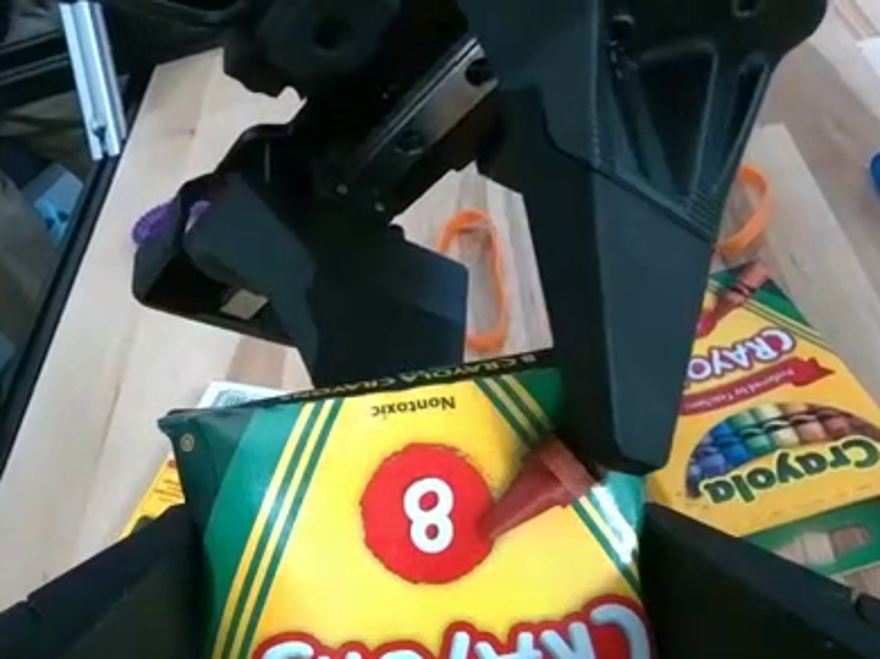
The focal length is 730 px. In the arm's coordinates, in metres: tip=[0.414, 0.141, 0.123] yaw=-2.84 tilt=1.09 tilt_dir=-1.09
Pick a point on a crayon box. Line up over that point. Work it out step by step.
Crayon box: pixel (427, 576)
Where the gripper would land: (433, 526)
Offset right in the picture: about 0.002 m
Offset up in the picture: about -0.014 m
Picture right, in the arm's axes = (cos(yaw), sin(yaw)) = (cos(-2.84), sin(-2.84)) = (-0.955, -0.297)
Picture up, in the arm's axes = (-sin(yaw), cos(yaw)) = (0.297, -0.955)
Move = offset right * picture right + offset up * picture up = 0.002 * (-0.955, -0.297) + (-0.014) * (0.297, -0.955) = (-0.006, 0.013) m
Goal = tip + move = (0.414, 0.141) + (-0.006, 0.013) = (0.408, 0.154) m
Length of the move = sqrt((-0.006)^2 + 0.013^2) = 0.014 m
Lined up before the move (within 0.02 m)? 0.014 < 0.02, so yes
